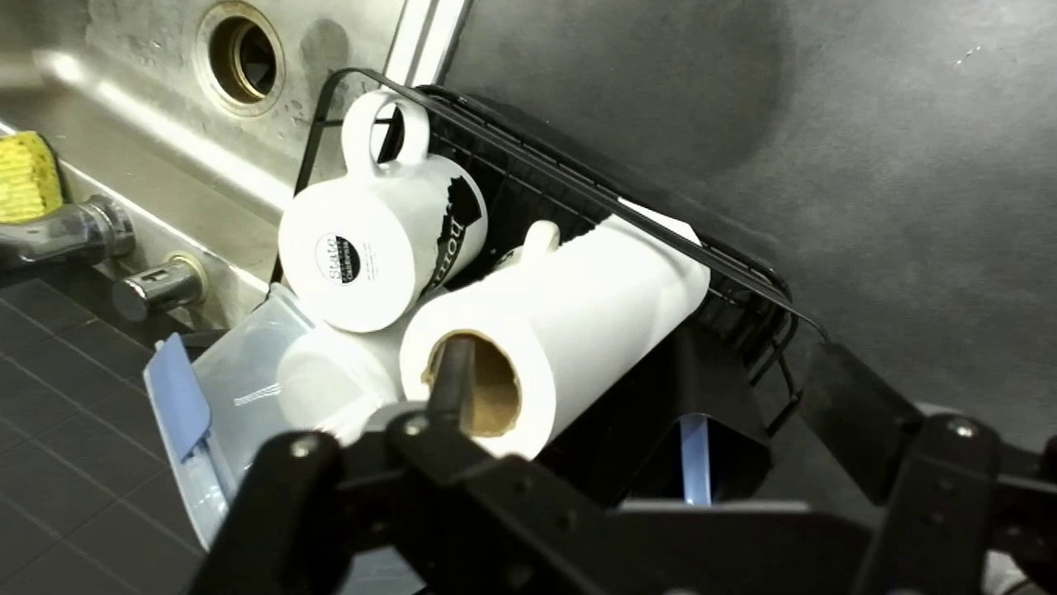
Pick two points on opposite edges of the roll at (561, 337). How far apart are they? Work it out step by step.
Actual size ≈ 6.1 cm
Edges: (499, 270), (607, 387)
Size in the image = sqrt((607 - 499)^2 + (387 - 270)^2) = 159 px
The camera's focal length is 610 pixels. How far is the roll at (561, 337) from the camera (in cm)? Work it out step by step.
Distance from the camera = focal length * actual size / size in the image = 610 * 6.1 / 159 = 23.4 cm
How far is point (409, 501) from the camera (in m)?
0.11
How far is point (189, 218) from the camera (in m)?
0.61
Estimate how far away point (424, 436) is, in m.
0.11
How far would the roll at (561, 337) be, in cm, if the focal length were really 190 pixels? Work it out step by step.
Distance from the camera = focal length * actual size / size in the image = 190 * 6.1 / 159 = 7.3 cm
